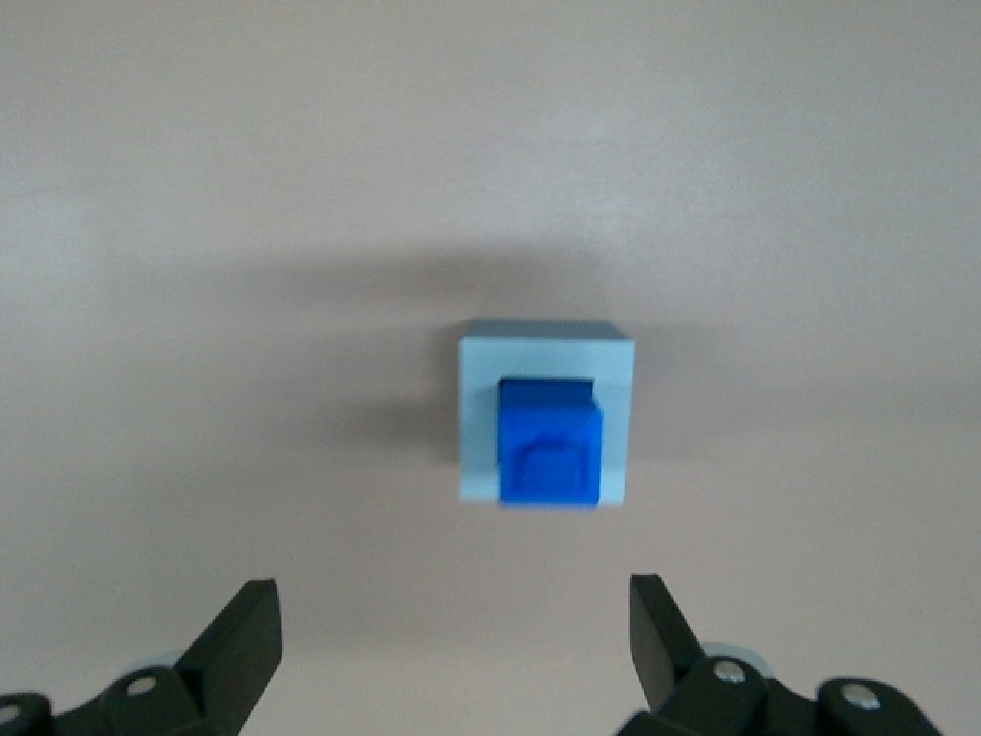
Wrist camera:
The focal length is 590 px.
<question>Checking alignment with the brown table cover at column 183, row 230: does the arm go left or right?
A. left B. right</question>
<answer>A. left</answer>
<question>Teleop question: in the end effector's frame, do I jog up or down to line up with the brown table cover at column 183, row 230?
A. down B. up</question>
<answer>B. up</answer>
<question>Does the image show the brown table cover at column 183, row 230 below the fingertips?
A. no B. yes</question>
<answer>A. no</answer>
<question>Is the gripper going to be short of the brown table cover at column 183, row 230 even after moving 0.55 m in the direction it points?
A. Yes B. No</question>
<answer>B. No</answer>
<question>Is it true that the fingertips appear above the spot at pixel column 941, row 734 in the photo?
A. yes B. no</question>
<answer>A. yes</answer>
